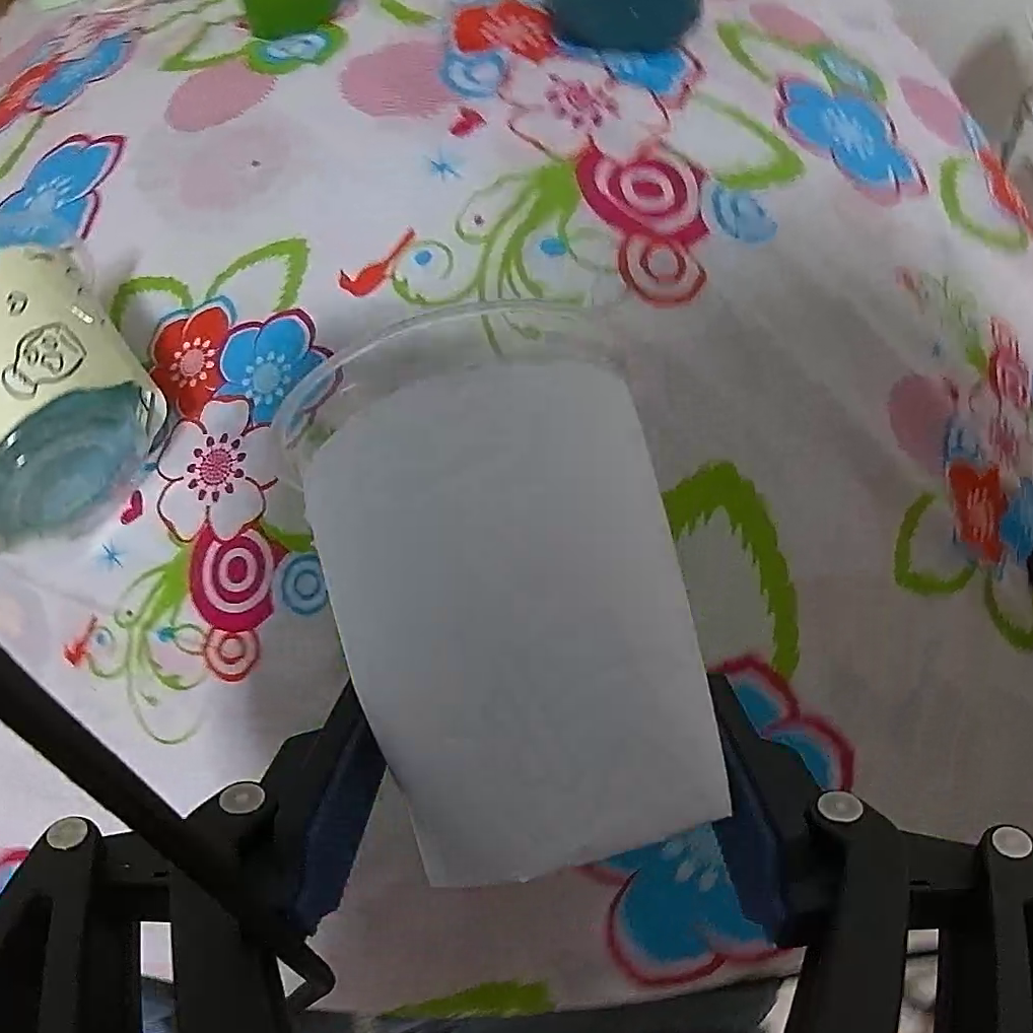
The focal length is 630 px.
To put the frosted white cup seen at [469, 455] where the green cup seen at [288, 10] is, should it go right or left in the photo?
left

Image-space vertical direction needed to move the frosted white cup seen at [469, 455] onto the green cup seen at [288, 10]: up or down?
up

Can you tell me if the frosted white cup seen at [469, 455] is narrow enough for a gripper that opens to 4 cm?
no

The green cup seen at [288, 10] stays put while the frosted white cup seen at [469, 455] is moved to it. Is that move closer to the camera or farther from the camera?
farther

